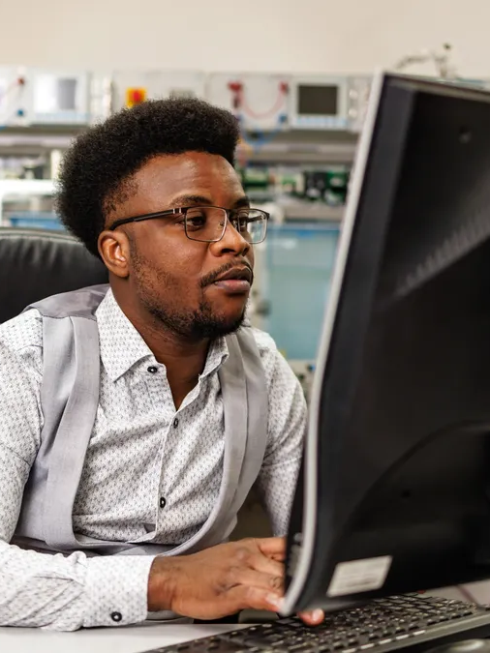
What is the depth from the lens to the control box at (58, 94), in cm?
349.0
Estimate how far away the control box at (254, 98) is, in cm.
355.7
